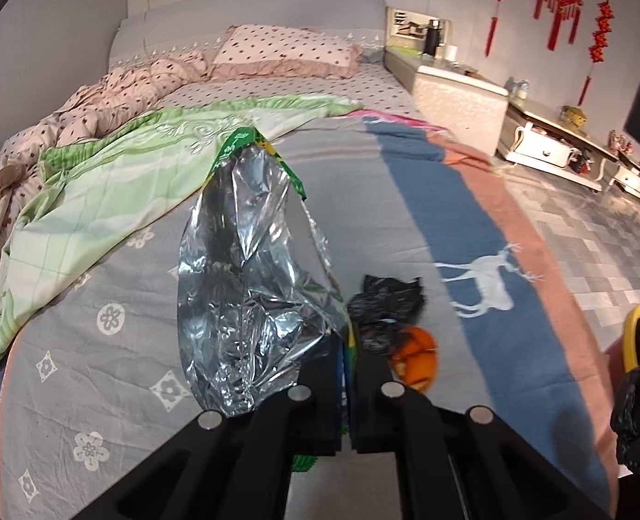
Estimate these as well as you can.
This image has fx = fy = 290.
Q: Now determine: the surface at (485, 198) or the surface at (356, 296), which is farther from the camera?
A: surface at (485, 198)
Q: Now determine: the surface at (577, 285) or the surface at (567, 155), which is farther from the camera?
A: surface at (567, 155)
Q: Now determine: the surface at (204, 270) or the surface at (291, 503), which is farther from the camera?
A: surface at (291, 503)
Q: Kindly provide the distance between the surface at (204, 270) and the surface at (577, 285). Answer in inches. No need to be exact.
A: 60
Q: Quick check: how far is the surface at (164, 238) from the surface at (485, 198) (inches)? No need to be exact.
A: 20
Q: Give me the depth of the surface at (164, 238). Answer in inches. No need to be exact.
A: 14
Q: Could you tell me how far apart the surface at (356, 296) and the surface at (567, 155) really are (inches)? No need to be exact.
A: 93
